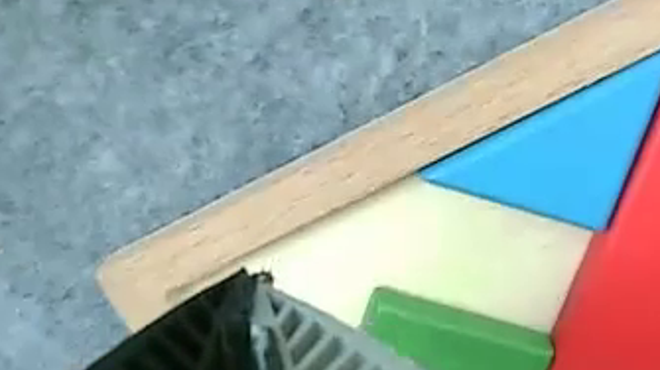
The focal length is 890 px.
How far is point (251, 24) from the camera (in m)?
0.161
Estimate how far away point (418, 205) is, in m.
0.166
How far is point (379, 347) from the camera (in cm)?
11.2
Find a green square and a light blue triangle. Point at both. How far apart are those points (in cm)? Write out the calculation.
Green square: pixel (489, 359), depth ≈ 16.7 cm
Light blue triangle: pixel (560, 166), depth ≈ 15.5 cm
Difference in the image plane ≈ 3.7 cm
Depth difference = 16.7 - 15.5 = 1.2 cm
Distance = √(difference in the image plane² + depth difference²) = √(3.7² + 1.2²) = 3.9 cm
